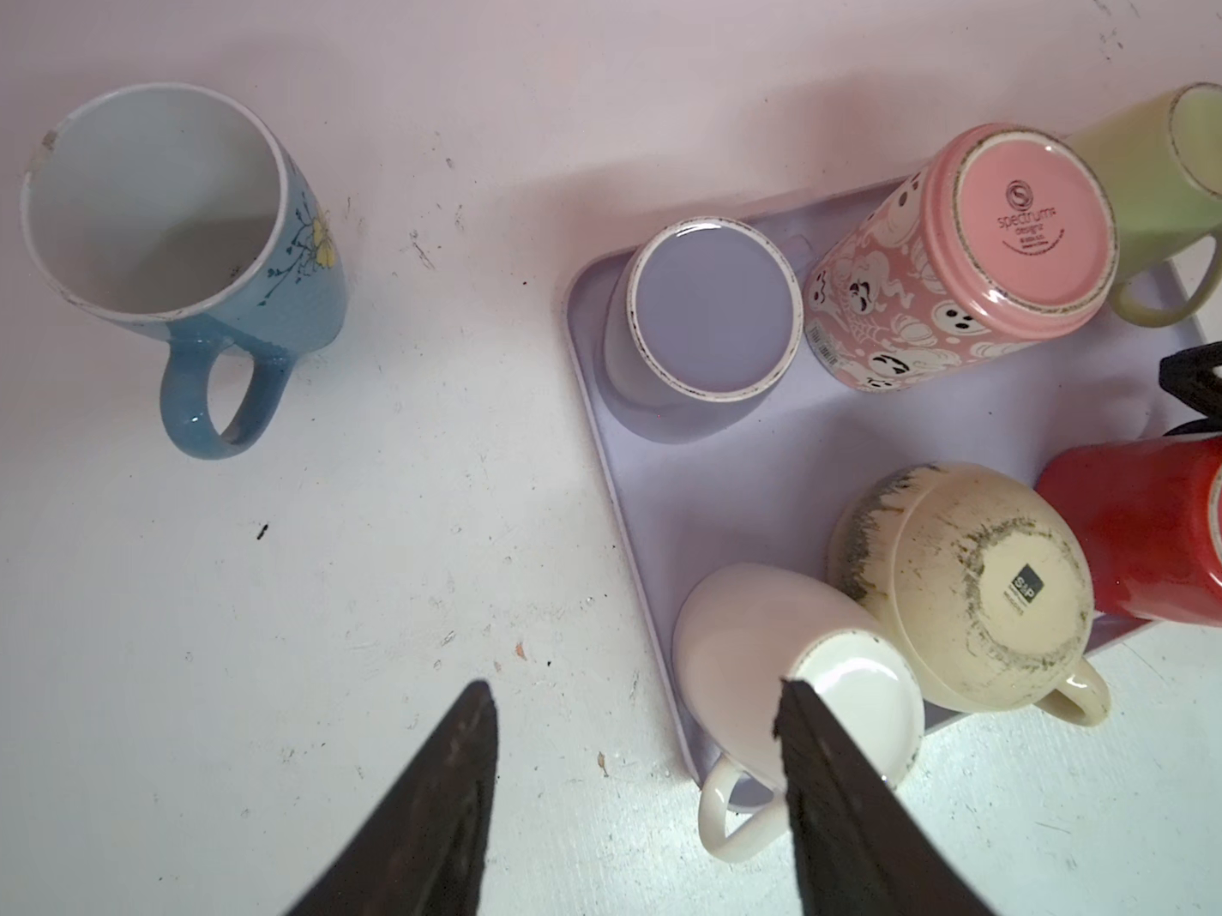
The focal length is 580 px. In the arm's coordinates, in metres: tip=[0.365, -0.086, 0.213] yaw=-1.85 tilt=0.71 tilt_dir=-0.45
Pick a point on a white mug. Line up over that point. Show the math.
White mug: pixel (754, 644)
Spot straight below the gripper: (576, 601)
Offset right in the picture ≈ 0.064 m
Offset up in the picture ≈ -0.009 m
Picture right, in the arm's axes = (cos(yaw), sin(yaw)) = (cos(-1.85), sin(-1.85)) = (-0.276, -0.961)
Picture up, in the arm's axes = (-sin(yaw), cos(yaw)) = (0.961, -0.276)
Move = offset right × picture right + offset up × picture up = 0.064 × (-0.276, -0.961) + (-0.009) × (0.961, -0.276) = (-0.026, -0.059) m
Goal = tip + move = (0.365, -0.086) + (-0.026, -0.059) = (0.339, -0.145) m
Distance to move = √((-0.026)² + (-0.059)²) = 0.064 m
Lined up to begin with (within 0.02 m)? 0.064 ≥ 0.02, so no
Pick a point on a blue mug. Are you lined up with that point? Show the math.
Blue mug: pixel (166, 226)
Spot straight below the gripper: (576, 601)
Offset right in the picture ≈ -0.177 m
Offset up in the picture ≈ 0.150 m
Picture right, in the arm's axes = (cos(yaw), sin(yaw)) = (cos(-1.85), sin(-1.85)) = (-0.276, -0.961)
Picture up, in the arm's axes = (-sin(yaw), cos(yaw)) = (0.961, -0.276)
Move = offset right × picture right + offset up × picture up = -0.177 × (-0.276, -0.961) + 0.150 × (0.961, -0.276) = (0.193, 0.129) m
Goal = tip + move = (0.365, -0.086) + (0.193, 0.129) = (0.558, 0.043) m
Distance to move = √(0.193² + 0.129²) = 0.232 m
Lined up (within 0.02 m)? 0.232 ≥ 0.02, so no
